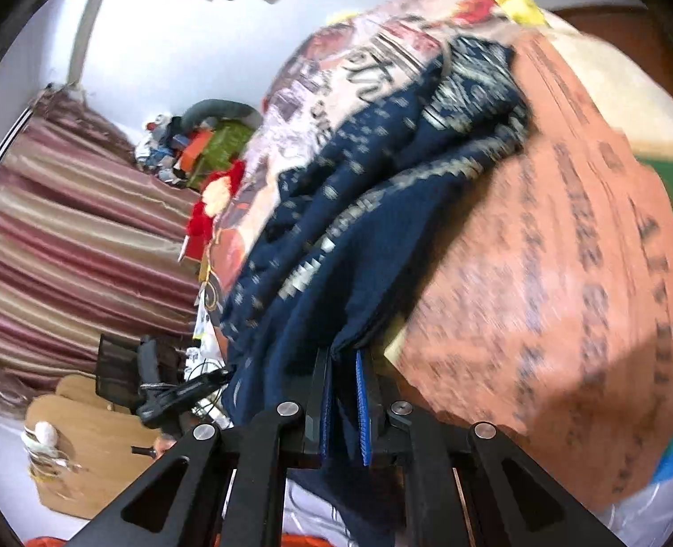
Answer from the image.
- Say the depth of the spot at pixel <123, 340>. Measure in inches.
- Close to 51.3 inches.
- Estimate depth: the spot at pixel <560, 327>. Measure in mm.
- Depth: 69 millimetres.
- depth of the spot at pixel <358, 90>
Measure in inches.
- Roughly 14.0 inches from the viewpoint.
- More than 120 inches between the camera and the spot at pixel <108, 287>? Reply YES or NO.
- NO
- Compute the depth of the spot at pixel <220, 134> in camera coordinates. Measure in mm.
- Roughly 1505 millimetres.
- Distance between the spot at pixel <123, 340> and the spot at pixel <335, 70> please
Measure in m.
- Approximately 1.794 metres.
